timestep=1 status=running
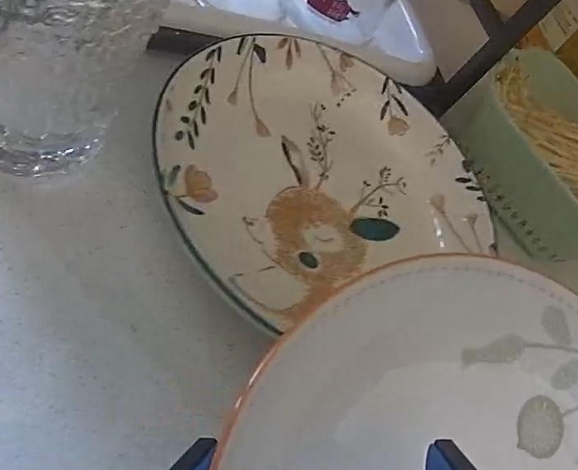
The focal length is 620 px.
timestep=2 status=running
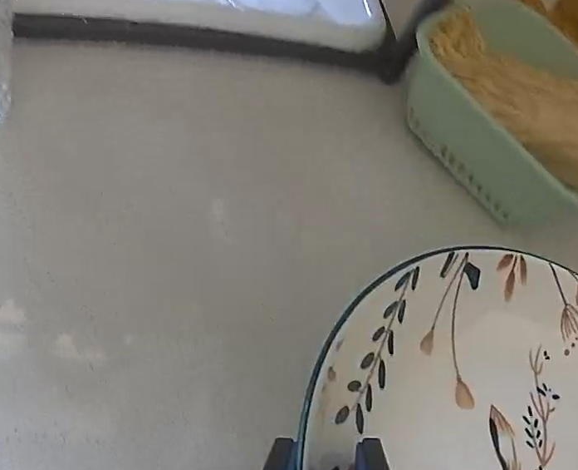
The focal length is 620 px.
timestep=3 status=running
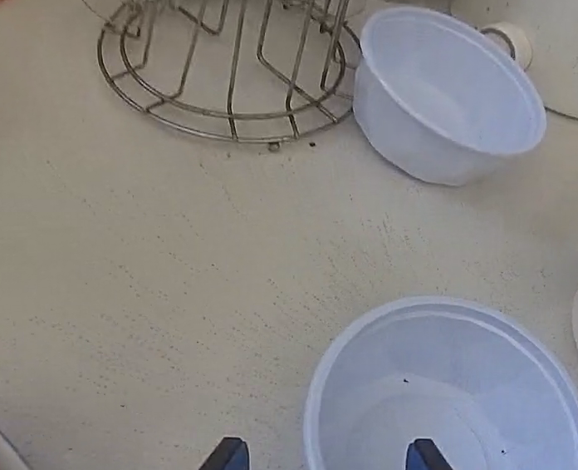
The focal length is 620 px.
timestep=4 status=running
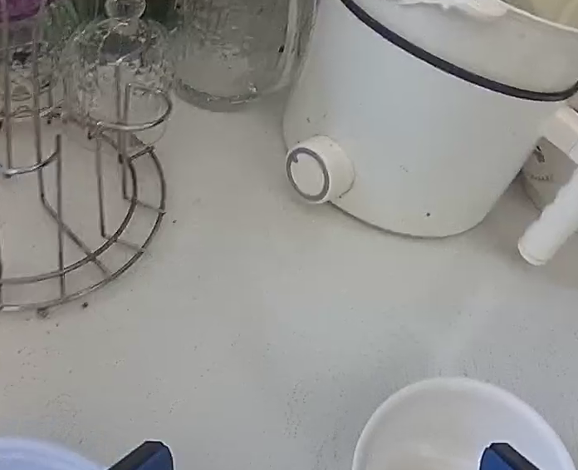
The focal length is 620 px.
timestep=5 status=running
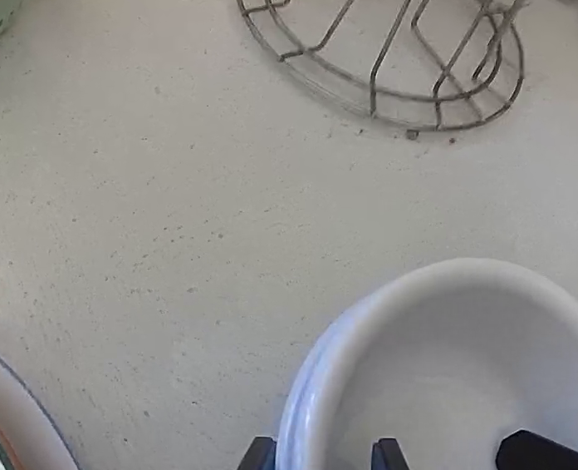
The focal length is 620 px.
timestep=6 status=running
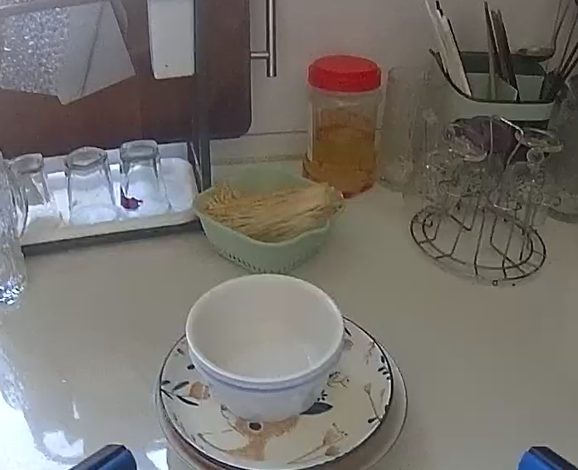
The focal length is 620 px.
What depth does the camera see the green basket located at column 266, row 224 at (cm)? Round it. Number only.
65

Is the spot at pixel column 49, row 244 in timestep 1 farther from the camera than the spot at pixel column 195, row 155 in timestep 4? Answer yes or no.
No.

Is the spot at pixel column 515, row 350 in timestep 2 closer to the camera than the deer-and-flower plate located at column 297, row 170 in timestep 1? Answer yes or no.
Yes.

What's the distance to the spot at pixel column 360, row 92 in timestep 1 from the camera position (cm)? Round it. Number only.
34

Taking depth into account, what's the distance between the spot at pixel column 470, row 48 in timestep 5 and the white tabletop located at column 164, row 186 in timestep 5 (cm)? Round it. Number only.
19

